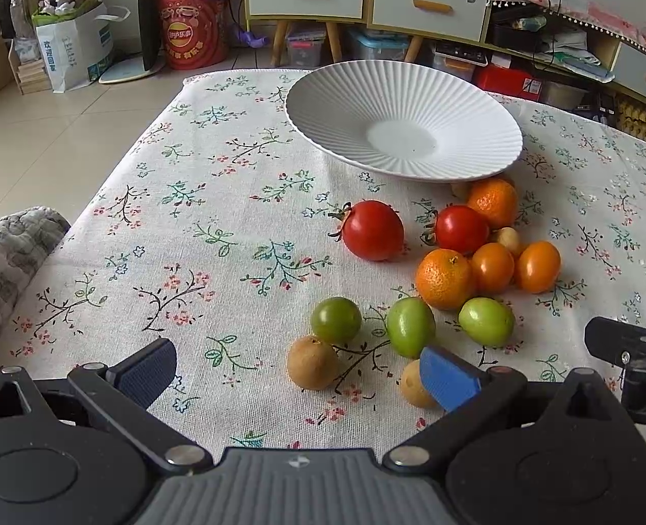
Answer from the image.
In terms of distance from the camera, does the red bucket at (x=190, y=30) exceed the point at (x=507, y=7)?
yes
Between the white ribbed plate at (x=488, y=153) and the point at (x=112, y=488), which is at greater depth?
The white ribbed plate at (x=488, y=153) is further away.
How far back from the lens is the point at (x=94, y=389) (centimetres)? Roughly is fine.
8 centimetres, roughly.
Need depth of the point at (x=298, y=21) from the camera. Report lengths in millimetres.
The depth is 1096 millimetres.
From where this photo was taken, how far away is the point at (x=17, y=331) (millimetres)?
Maybe 192 millimetres.
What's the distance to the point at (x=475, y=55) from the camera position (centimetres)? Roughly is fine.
Roughly 106 centimetres.
